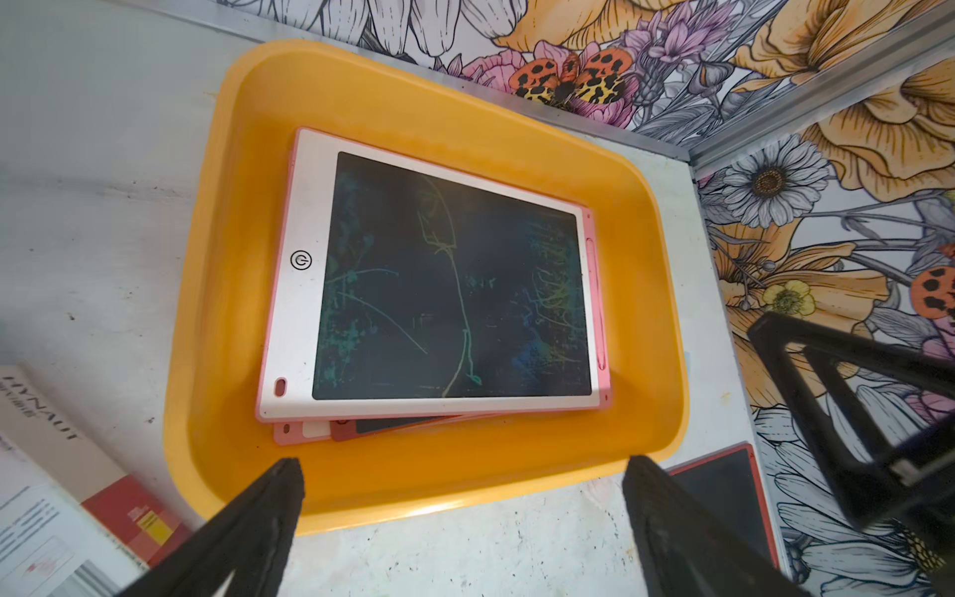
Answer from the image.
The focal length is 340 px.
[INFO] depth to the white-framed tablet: 257 millimeters
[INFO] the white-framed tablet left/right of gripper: left
